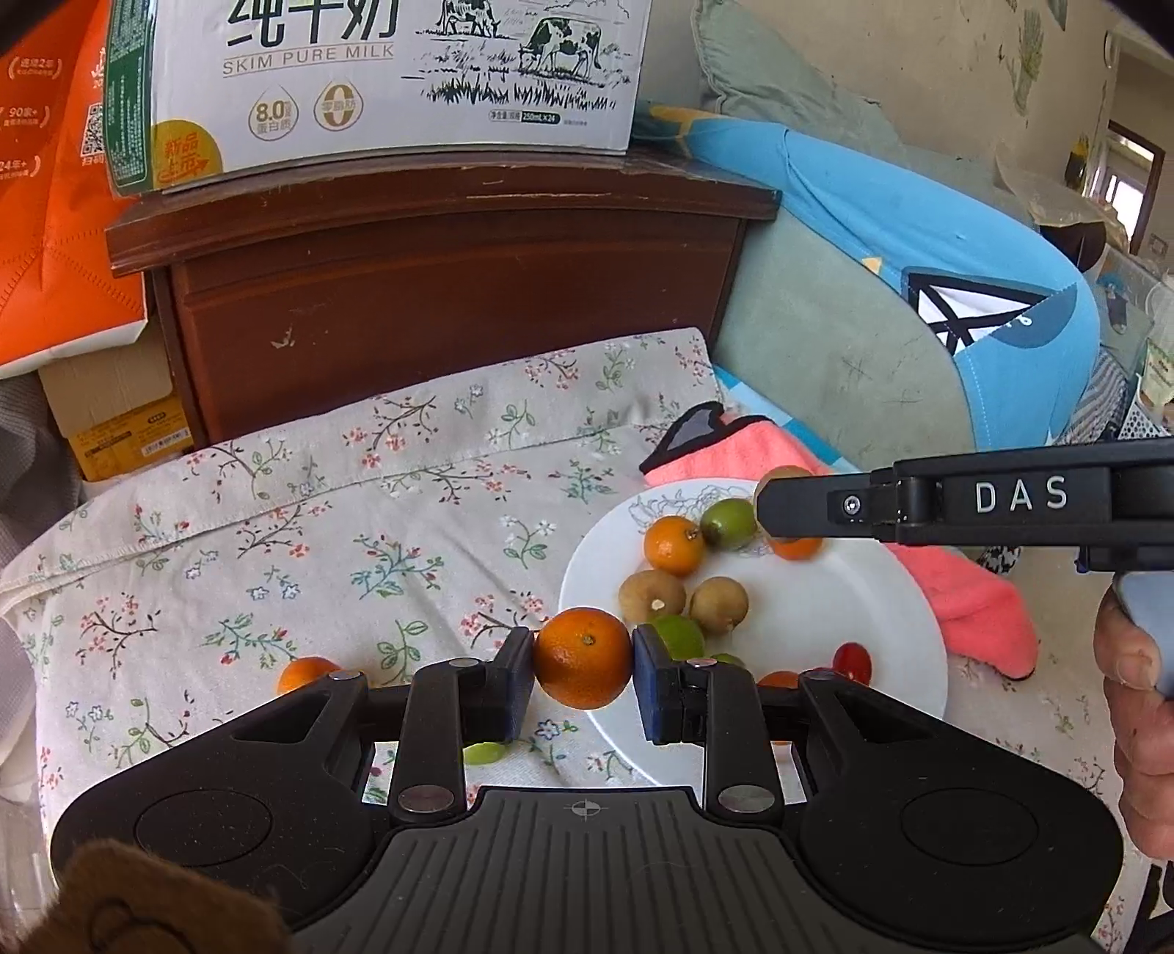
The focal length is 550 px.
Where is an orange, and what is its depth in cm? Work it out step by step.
Location: (585, 647)
Opposite edges: (582, 607), (582, 709)
Apparent size = 709 - 607 = 102 px
Physical size ≈ 2.8 cm
Depth = focal length * physical size / apparent size = 550 * 2.8 / 102 = 15.1 cm
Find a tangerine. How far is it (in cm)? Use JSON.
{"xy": [295, 671], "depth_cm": 18.7}
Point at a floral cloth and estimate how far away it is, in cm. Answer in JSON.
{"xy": [385, 534], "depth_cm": 28.2}
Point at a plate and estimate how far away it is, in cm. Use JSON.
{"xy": [853, 594], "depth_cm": 27.8}
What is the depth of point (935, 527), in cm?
10.7
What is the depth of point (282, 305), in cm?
26.5
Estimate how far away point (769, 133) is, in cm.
39.3
